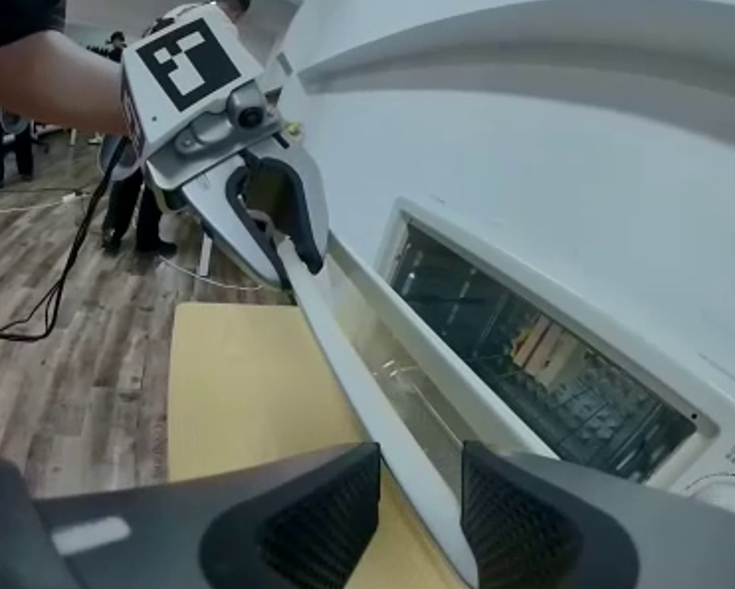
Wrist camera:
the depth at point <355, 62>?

Approximately 150.2 centimeters.

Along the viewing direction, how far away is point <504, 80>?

Approximately 66.5 centimeters.

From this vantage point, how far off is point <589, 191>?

Approximately 46.9 centimeters.

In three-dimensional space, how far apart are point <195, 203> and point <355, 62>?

Approximately 182.4 centimeters.

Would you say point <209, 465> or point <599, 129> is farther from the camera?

Point <599, 129>.

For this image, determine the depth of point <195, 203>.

Approximately 19.0 centimeters.

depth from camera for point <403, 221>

Approximately 33.6 centimeters.

